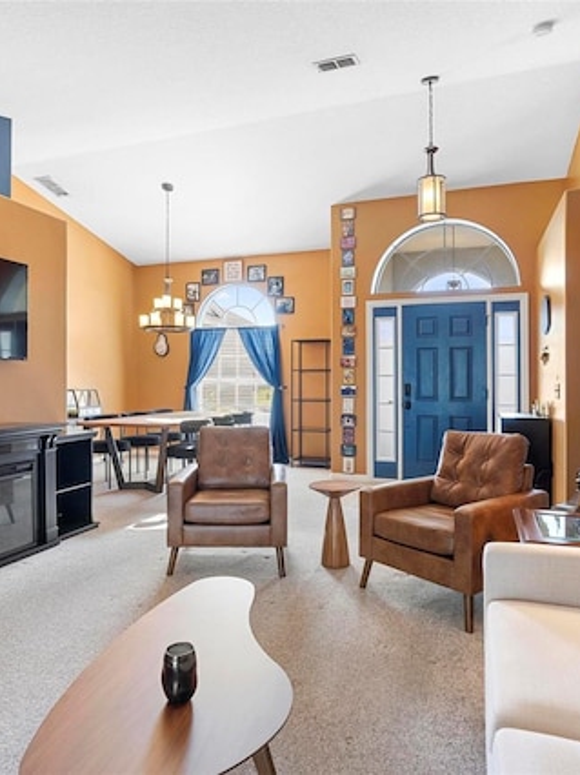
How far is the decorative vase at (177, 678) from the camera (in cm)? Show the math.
Edge pixels: (179, 642), (179, 706)
Physical span ≈ 15.8 cm
Span in pixels = 706 − 642 = 64 px
Focal length ≈ 530 px
Distance from the camera = focal length × physical span ÷ span in pixels = 530 × 15.8 ÷ 64 = 130.8 cm
